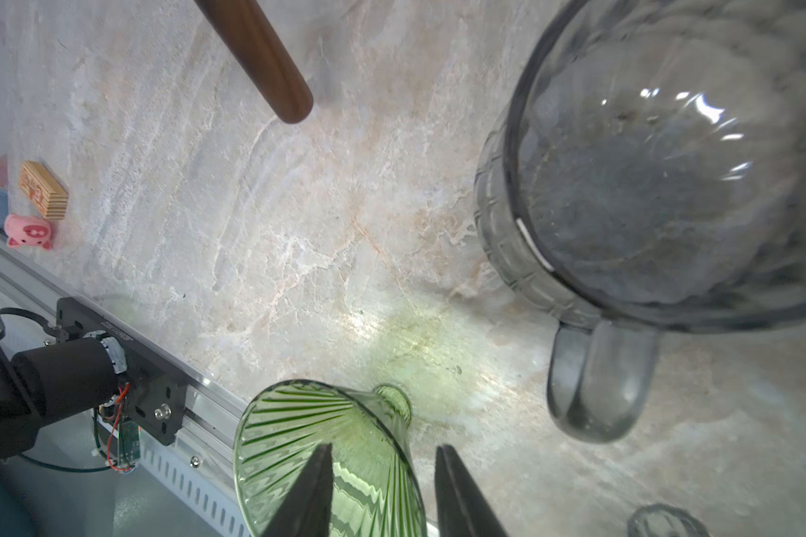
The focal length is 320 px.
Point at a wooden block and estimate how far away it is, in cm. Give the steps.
Position in the image: (39, 185)
Edges: (22, 164), (64, 216)
Size in the image = √((64 − 22)² + (216 − 164)²) = 67 px
Actual size ≈ 6.6 cm
Distance from the camera = focal length × actual size ÷ size in the image = 320 × 6.6 ÷ 67 = 31.5 cm
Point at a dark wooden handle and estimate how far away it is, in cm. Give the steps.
Position in the image: (237, 18)
Edges: (241, 65), (278, 37)
Size in the image = √((278 − 241)² + (65 − 37)²) = 46 px
Actual size ≈ 2.0 cm
Distance from the camera = focal length × actual size ÷ size in the image = 320 × 2.0 ÷ 46 = 13.9 cm
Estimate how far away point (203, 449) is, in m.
0.283
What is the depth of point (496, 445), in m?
0.180
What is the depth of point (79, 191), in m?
0.320
